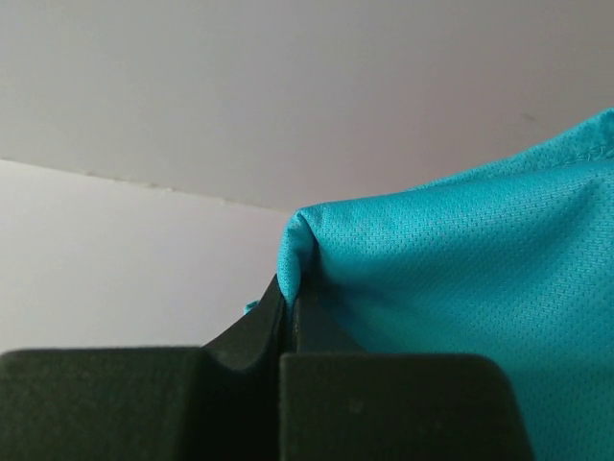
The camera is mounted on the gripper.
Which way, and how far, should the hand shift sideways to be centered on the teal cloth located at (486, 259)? 0.07 metres right to line up with the teal cloth located at (486, 259).
